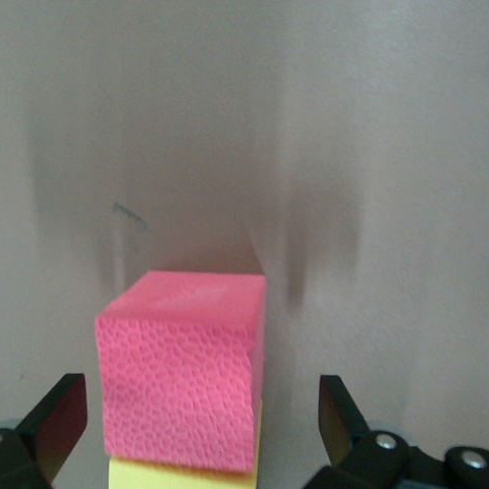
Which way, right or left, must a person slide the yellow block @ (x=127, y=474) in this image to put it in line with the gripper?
Right.
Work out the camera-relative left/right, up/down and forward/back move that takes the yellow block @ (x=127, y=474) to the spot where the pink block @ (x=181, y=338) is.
2.3 cm to the right, 5.7 cm up, 1.5 cm back.
